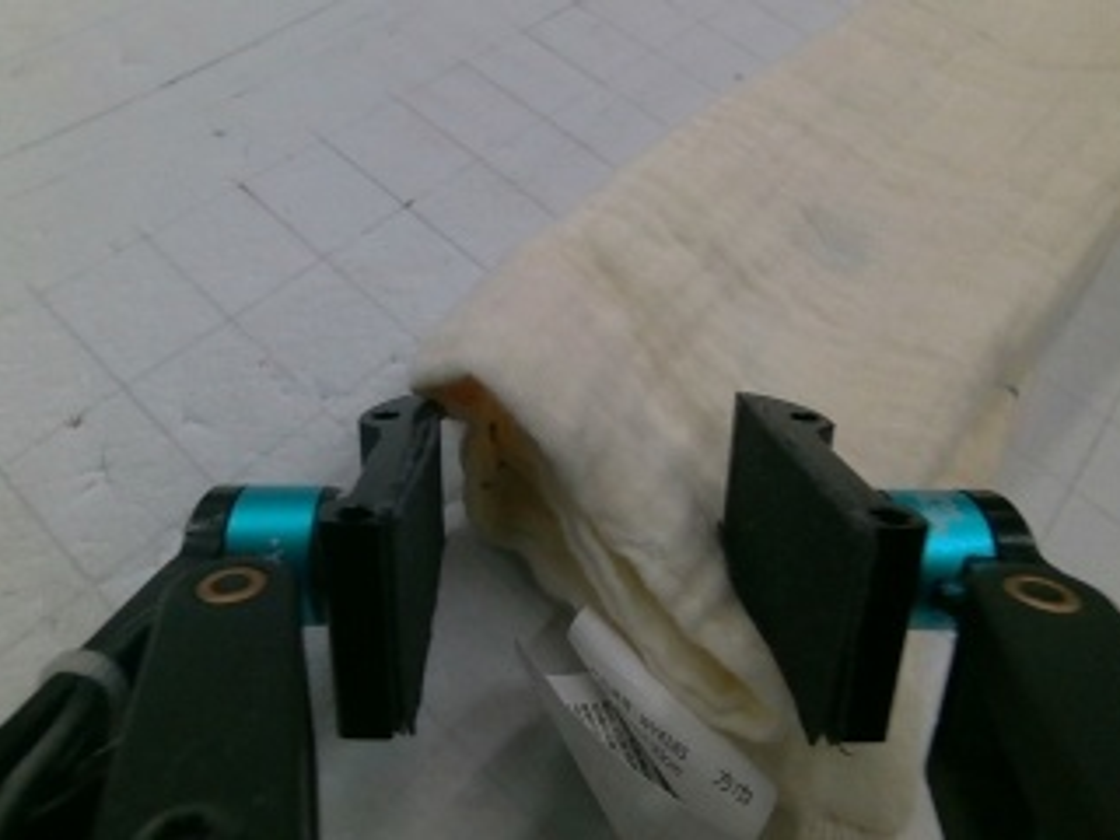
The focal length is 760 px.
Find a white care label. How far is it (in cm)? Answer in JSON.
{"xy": [638, 719], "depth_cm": 8.5}
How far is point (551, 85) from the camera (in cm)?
16.8
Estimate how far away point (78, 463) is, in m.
0.110
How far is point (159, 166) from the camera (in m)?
0.142
